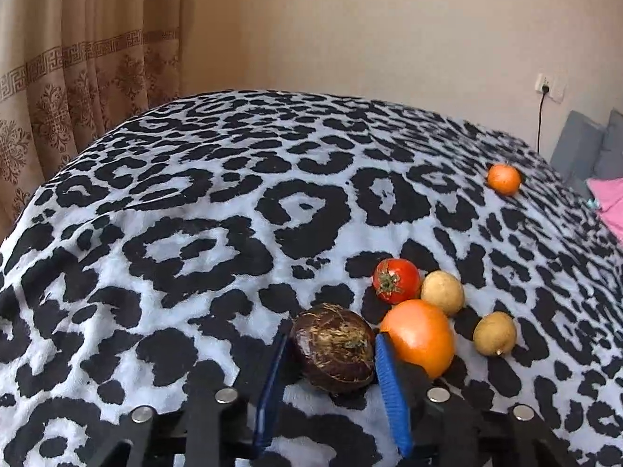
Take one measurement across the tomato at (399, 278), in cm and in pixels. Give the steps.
Real span ≈ 2.8 cm
Edge pixels: (373, 287), (419, 273)
Span in the image = √((419 − 373)² + (287 − 273)²) = 48 px
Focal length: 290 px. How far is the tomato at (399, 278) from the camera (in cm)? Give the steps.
Distance = focal length × real span / span in the image = 290 × 2.8 / 48 = 16.9 cm
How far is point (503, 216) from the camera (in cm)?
24.8
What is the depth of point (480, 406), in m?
0.127
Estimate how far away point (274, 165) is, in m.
0.239
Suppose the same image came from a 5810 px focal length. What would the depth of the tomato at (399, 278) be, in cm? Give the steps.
Distance = focal length × real span / span in the image = 5810 × 2.8 / 48 = 338.9 cm
